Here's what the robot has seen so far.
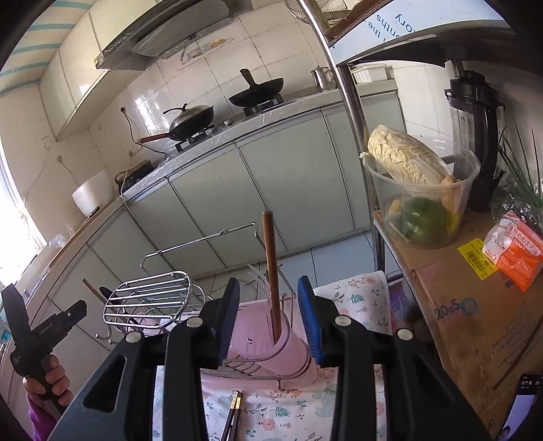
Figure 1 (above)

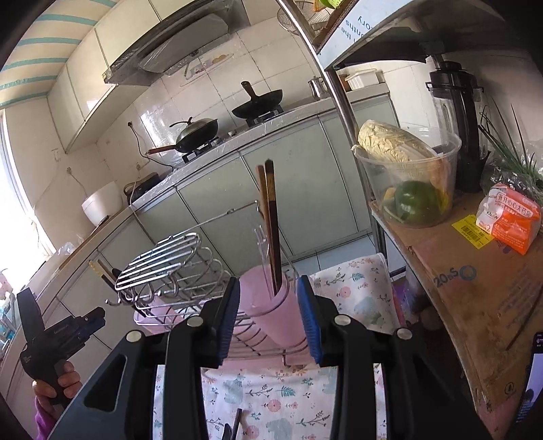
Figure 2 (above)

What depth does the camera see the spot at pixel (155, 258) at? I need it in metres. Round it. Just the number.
0.22

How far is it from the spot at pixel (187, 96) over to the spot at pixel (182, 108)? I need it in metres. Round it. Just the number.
0.09

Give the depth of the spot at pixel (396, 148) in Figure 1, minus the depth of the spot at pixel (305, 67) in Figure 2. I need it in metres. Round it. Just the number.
-0.76

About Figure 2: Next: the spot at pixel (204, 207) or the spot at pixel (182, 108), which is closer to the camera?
spot at pixel (204, 207)

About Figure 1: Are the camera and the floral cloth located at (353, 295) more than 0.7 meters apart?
no

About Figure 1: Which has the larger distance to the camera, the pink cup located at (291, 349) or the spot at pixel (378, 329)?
spot at pixel (378, 329)

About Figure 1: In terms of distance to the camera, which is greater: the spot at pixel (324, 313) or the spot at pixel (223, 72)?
spot at pixel (223, 72)

